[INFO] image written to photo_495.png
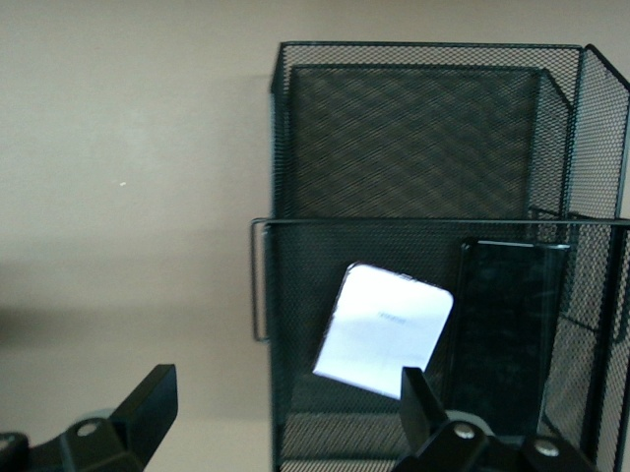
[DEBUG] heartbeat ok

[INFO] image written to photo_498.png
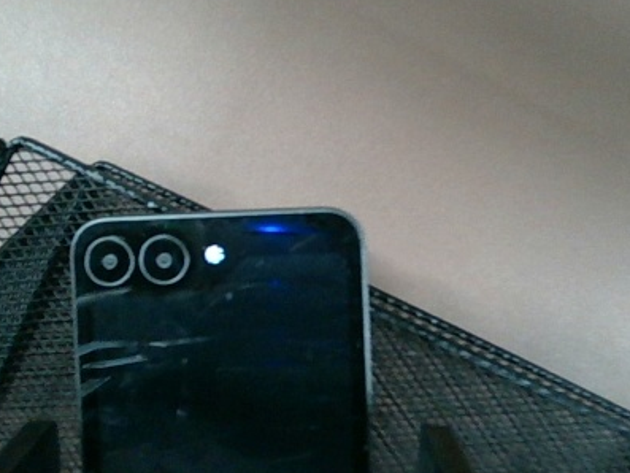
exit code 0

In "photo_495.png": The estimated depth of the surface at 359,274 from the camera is 0.262 m.
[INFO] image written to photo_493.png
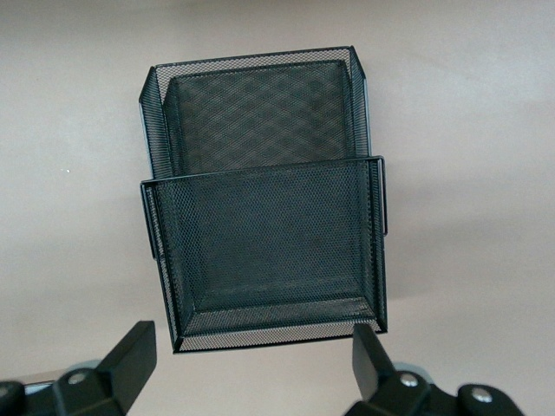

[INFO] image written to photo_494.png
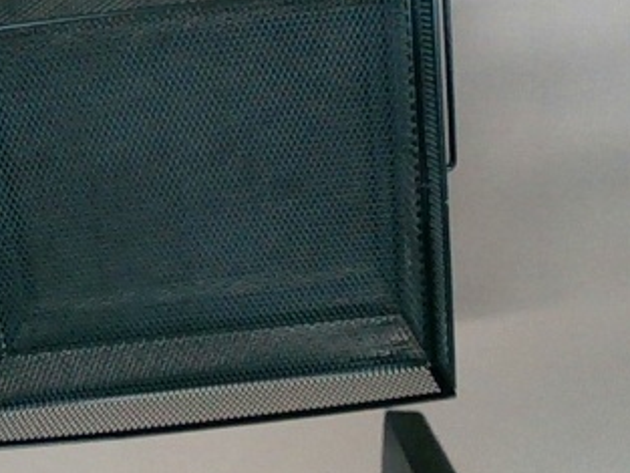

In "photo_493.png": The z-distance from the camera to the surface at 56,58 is 0.464 m.
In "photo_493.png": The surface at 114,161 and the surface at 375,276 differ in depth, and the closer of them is the surface at 375,276.
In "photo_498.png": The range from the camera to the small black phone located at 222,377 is 0.153 m.
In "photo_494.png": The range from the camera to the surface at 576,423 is 0.592 m.
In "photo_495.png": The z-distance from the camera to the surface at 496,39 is 0.362 m.
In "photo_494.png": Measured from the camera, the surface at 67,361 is 0.434 m away.
